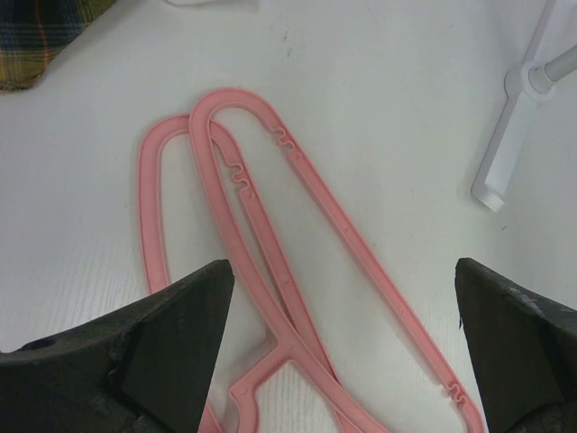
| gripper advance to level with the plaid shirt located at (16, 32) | 18.2 cm |
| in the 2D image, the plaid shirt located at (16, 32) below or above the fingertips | above |
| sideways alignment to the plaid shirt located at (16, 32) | 21.9 cm left |
